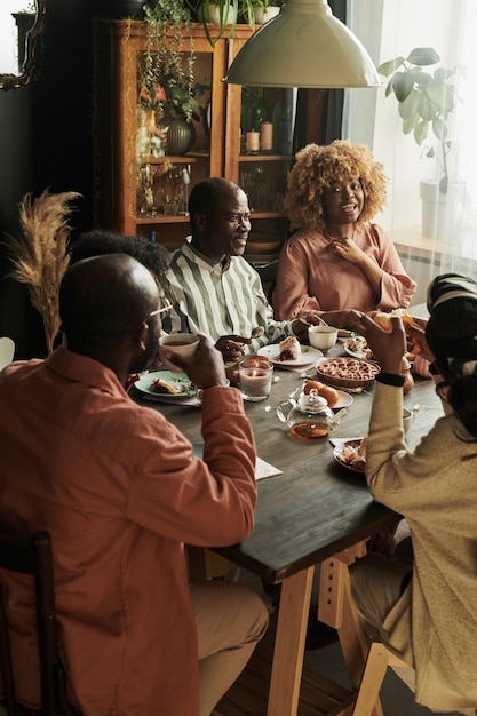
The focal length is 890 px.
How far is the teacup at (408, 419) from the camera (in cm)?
218.4
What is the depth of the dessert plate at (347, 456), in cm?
206.6
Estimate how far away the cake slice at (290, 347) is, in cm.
270.3
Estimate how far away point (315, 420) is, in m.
2.244
